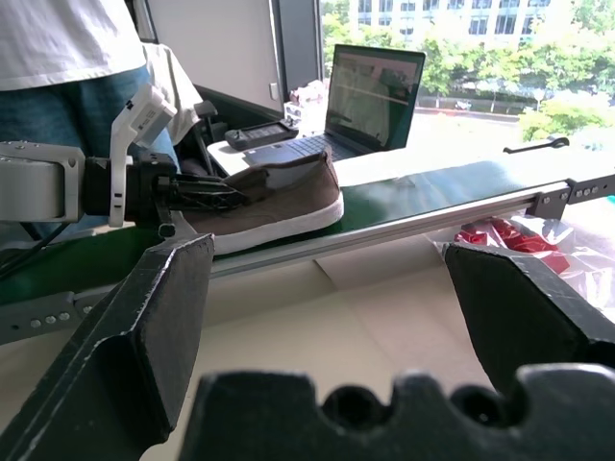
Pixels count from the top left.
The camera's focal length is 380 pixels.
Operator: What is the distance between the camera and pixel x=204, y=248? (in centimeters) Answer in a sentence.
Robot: Pixel x=204, y=248 appears at a camera distance of 9.9 cm.
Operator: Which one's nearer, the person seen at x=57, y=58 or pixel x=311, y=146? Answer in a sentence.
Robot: Of the person seen at x=57, y=58 and pixel x=311, y=146, the camera is closer to the person seen at x=57, y=58.
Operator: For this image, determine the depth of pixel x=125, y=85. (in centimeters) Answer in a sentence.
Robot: The camera is separated from pixel x=125, y=85 by 66.2 cm.
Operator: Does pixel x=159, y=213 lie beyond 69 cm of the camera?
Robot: no
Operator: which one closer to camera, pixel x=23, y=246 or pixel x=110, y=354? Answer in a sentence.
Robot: Of pixel x=23, y=246 and pixel x=110, y=354, nearest the camera position is pixel x=110, y=354.
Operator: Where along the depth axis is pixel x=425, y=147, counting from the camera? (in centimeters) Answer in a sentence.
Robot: Relative to the camera, pixel x=425, y=147 sits at a depth of 65.0 cm.
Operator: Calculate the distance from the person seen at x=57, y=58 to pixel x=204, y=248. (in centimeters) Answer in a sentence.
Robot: Measured in 3D, the distance from the person seen at x=57, y=58 to pixel x=204, y=248 is 66.1 cm.
